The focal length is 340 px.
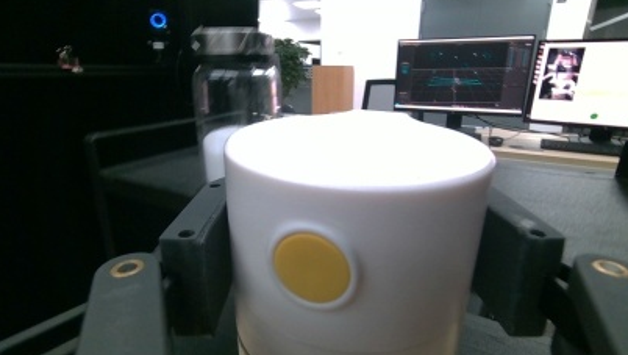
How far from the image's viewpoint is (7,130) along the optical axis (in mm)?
1175

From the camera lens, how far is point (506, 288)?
0.078 m

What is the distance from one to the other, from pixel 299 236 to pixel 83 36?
1613 mm

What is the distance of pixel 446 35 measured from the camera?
9.941 feet

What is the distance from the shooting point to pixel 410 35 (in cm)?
329.0

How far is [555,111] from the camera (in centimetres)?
147.1

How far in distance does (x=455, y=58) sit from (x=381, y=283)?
5.845 ft

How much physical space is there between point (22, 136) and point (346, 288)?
156.3 centimetres

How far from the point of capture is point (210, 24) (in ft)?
4.957

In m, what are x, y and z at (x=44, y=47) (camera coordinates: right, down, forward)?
(-0.966, -0.465, 1.210)

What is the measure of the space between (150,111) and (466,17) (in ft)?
8.876

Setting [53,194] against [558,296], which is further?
[53,194]

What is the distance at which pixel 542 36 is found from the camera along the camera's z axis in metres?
2.666

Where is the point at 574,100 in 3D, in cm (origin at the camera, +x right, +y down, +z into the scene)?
(109.9, -32.4, 142.4)

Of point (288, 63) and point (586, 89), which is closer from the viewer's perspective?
point (586, 89)

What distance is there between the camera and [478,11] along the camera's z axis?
112.50 inches

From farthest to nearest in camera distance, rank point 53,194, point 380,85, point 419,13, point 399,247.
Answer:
1. point 419,13
2. point 380,85
3. point 53,194
4. point 399,247

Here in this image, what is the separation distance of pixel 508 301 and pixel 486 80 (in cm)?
174.2

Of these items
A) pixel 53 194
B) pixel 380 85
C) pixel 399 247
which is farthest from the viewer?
pixel 380 85

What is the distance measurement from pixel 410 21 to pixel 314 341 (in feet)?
12.024

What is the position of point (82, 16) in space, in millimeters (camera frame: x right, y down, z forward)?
(-884, -614, 1285)

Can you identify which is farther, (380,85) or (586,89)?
(380,85)

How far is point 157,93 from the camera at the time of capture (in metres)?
1.531
